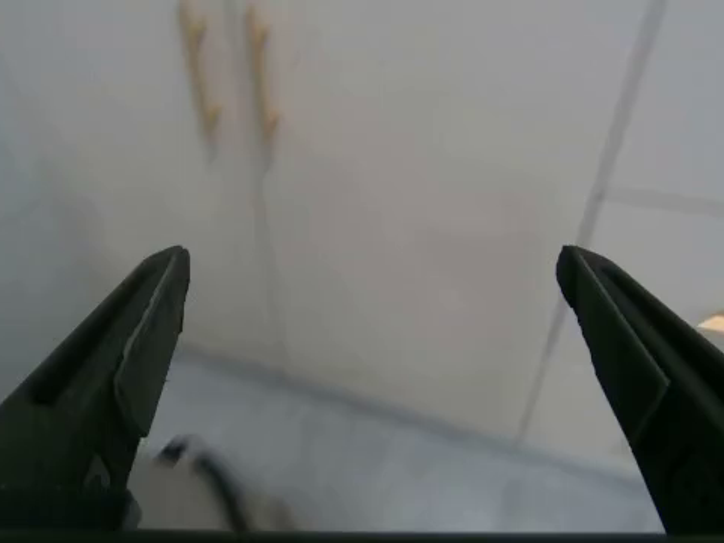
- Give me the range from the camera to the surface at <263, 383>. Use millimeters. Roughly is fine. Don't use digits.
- Nine hundred seventy-seven millimetres.
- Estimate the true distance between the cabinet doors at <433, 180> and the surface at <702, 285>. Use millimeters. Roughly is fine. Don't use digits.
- Three hundred eighteen millimetres.
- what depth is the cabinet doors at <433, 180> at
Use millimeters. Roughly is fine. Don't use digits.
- Five hundred seventy-two millimetres.
